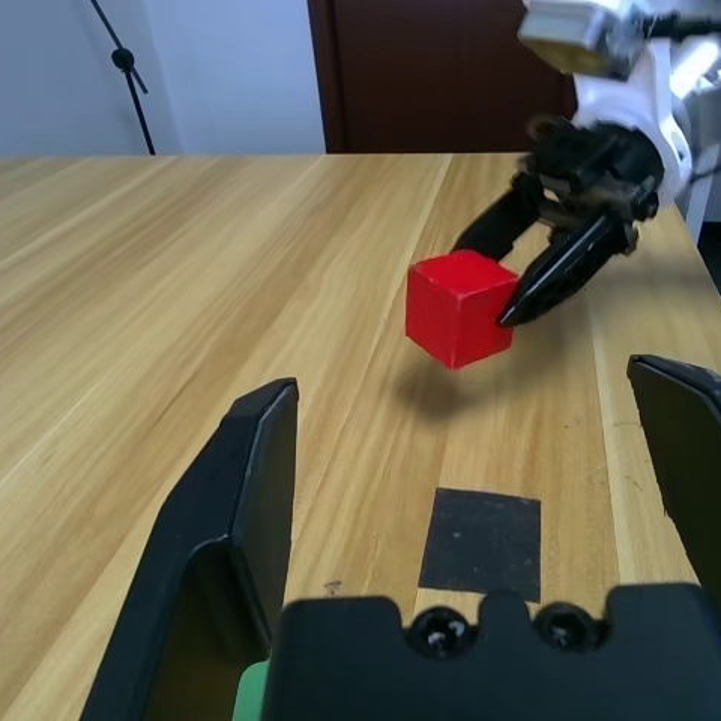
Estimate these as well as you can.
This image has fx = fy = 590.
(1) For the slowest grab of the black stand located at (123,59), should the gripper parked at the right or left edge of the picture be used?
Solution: right
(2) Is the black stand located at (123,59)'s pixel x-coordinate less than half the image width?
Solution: yes
